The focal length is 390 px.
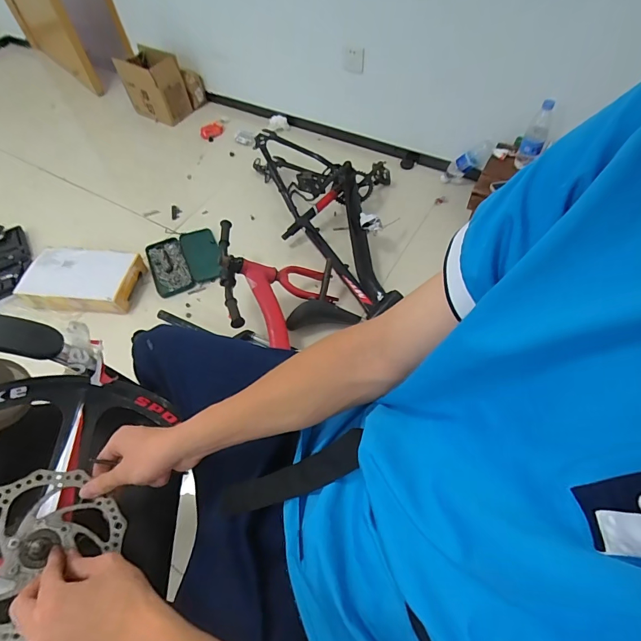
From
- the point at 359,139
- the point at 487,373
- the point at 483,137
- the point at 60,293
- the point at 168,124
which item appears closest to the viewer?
the point at 487,373

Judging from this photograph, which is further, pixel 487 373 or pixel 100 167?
pixel 100 167

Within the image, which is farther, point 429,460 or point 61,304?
point 61,304

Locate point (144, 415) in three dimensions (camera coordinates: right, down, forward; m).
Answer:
(-0.254, 0.136, 0.557)

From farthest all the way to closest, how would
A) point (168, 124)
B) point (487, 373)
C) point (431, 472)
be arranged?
point (168, 124) → point (431, 472) → point (487, 373)

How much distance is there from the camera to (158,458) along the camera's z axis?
16.38 inches

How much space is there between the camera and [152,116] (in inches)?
71.44

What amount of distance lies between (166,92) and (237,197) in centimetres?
63.5

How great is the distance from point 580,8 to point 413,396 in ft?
3.517

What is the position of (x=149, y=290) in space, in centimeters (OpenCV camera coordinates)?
(-58.2, -10.3, 131.3)

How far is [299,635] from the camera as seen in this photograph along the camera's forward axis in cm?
36.7

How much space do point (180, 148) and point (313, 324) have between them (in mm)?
1087

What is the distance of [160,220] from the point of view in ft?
4.791

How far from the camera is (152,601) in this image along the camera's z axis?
0.342m

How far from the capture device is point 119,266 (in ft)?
4.226

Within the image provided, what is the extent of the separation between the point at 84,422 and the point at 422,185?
1.412 meters

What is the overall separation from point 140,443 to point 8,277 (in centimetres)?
131.7

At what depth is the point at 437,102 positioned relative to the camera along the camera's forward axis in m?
1.256

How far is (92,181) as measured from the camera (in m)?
1.609

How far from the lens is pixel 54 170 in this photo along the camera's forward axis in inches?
64.60

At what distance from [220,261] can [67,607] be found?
0.835 meters

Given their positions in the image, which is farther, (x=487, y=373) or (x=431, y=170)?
(x=431, y=170)

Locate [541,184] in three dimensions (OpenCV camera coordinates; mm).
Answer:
(134, -82, 234)
